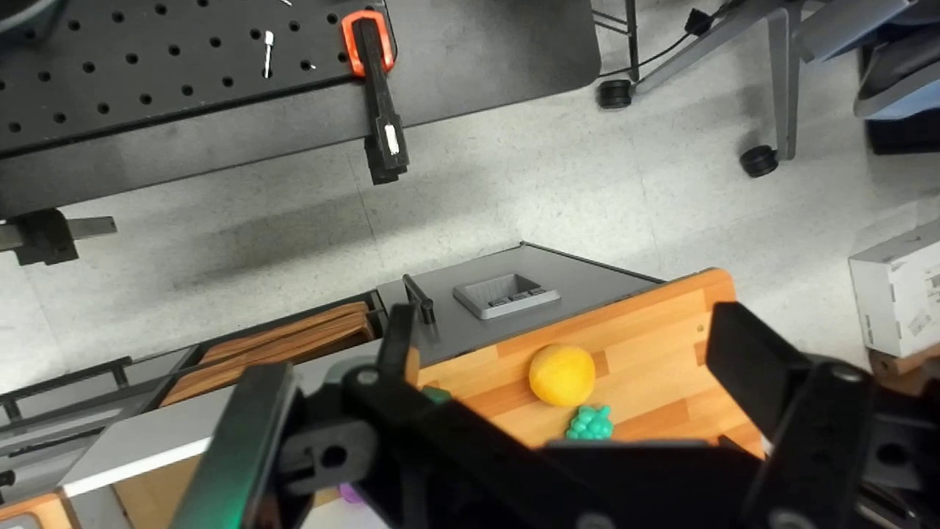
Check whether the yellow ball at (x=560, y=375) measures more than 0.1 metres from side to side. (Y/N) N
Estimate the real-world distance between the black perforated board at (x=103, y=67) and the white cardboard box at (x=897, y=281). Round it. 1.59 metres
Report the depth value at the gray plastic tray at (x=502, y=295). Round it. 0.82 metres
